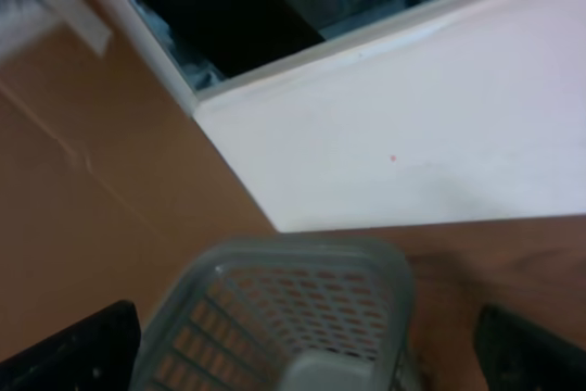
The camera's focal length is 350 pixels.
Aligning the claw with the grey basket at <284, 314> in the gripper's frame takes 3 cm left and 30 cm down.
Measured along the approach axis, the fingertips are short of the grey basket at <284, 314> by 31 cm.
